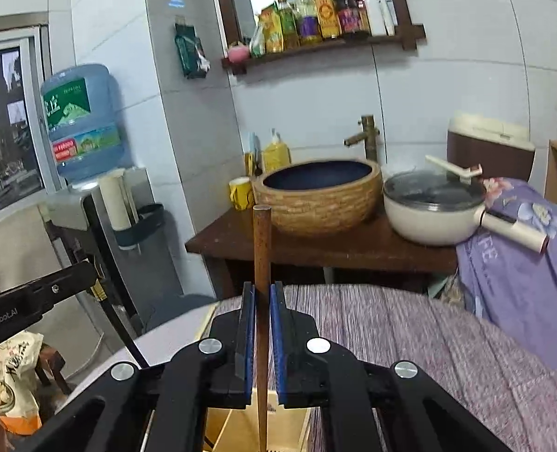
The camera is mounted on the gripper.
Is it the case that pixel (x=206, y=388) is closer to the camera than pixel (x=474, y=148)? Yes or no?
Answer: yes
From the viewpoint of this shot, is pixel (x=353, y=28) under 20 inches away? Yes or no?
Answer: no
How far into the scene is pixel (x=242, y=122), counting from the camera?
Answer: The estimated depth of pixel (x=242, y=122) from the camera is 44.6 inches.
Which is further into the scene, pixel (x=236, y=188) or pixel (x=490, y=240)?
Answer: Seen from the camera, of pixel (x=236, y=188) and pixel (x=490, y=240) the further one is pixel (x=236, y=188).
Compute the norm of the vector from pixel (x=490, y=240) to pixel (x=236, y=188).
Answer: The distance of pixel (x=490, y=240) from pixel (x=236, y=188) is about 33.9 inches.
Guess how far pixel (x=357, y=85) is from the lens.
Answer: Pixel (x=357, y=85) appears at a camera distance of 35.4 inches.
